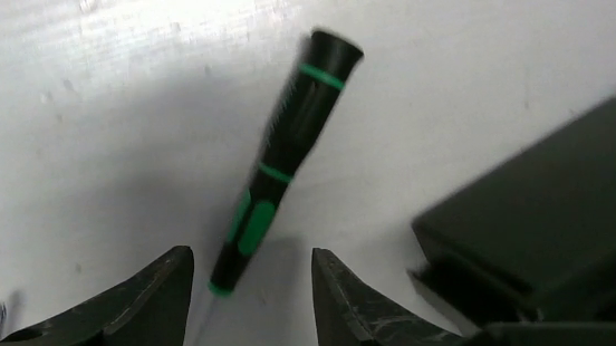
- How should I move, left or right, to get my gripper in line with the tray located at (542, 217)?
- Right.
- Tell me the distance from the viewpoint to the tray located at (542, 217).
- 5.3 inches.
